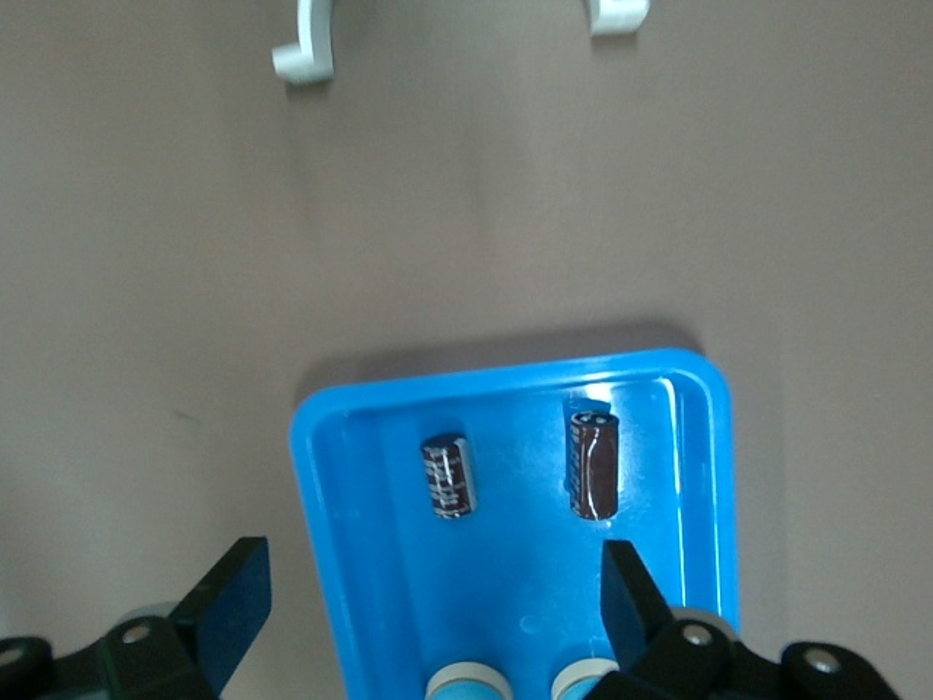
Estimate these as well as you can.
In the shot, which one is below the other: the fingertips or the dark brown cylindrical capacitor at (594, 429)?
The fingertips.
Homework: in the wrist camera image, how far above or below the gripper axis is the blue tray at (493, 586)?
4.6 in down.
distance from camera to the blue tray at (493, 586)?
15.4 in.
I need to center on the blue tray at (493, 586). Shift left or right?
Right.
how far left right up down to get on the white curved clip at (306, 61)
3.1 in left / 8.2 in up.
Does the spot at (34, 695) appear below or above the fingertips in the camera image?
Below.
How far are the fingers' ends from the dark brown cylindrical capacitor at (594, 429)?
7.5 in.
